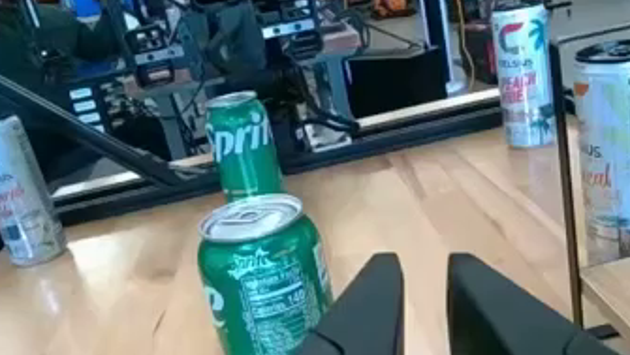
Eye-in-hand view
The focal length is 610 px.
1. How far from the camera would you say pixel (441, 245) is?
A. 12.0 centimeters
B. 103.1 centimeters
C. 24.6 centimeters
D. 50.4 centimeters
D
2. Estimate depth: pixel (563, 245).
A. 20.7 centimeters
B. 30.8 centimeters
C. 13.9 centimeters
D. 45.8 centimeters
D
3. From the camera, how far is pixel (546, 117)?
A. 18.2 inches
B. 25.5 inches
B
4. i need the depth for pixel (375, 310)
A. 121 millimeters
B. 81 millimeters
B
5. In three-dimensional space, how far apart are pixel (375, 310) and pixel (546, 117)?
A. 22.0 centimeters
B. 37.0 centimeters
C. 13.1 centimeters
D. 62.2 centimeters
D
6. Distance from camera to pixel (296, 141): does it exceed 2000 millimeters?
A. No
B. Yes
A
